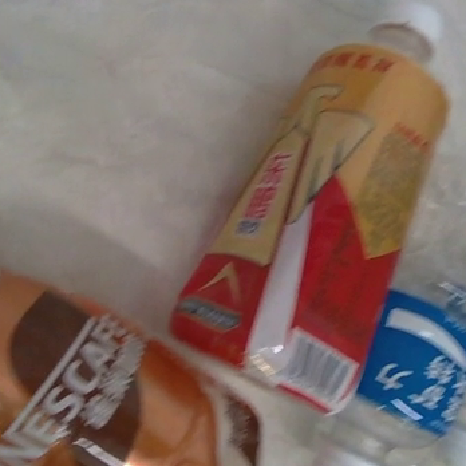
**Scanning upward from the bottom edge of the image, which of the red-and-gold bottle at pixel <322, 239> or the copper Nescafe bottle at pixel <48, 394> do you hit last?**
the red-and-gold bottle

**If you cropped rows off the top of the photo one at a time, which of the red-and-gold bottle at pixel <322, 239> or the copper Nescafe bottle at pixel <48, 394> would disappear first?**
the red-and-gold bottle

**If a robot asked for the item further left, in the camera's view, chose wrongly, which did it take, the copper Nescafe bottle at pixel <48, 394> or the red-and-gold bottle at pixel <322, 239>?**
the red-and-gold bottle

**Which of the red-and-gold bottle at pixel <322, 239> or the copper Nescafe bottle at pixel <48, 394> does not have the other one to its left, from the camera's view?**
the copper Nescafe bottle

